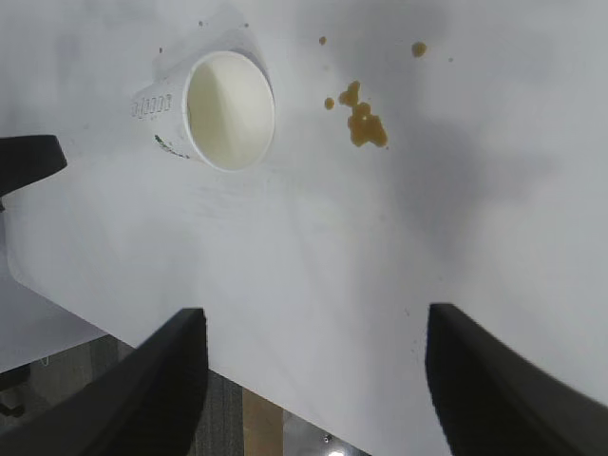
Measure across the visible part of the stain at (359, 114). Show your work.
Real size ≈ 4.3 cm
Edge pixels: (348, 86), (370, 142)
Size in pixels = √((370 - 348)² + (142 - 86)²) = 60 px
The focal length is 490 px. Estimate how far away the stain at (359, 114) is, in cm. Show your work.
Depth = focal length · real size / size in pixels = 490 · 4.3 / 60 = 35.1 cm
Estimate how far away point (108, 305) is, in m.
0.54
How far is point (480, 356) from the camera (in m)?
0.09
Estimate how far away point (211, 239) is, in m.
0.44
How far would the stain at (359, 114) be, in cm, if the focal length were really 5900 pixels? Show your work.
Depth = focal length · real size / size in pixels = 5900 · 4.3 / 60 = 422.8 cm
